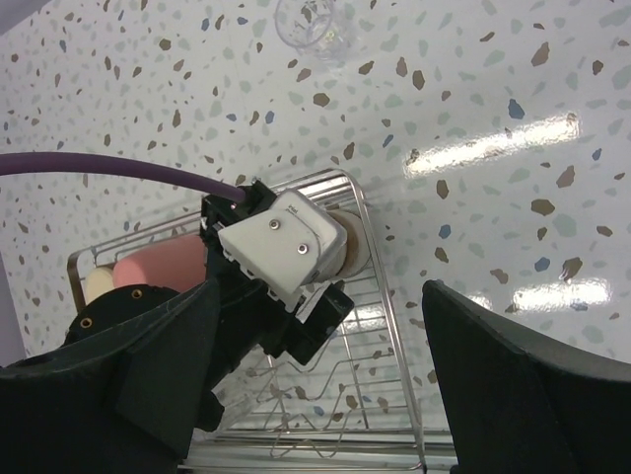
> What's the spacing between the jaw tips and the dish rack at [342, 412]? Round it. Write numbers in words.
Sixteen inches
